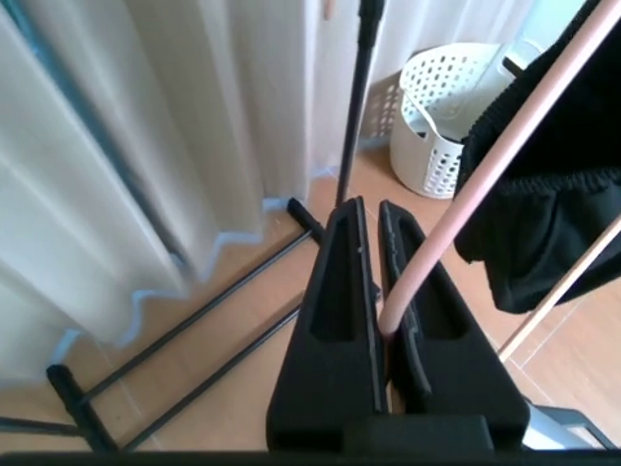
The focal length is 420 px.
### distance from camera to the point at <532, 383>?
111.9 cm

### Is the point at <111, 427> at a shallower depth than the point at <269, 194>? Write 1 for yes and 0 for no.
1

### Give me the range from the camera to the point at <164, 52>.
67.3 cm

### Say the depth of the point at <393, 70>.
119.4 cm

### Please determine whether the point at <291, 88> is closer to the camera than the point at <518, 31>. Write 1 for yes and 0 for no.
1

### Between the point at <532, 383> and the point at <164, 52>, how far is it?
117.4 cm

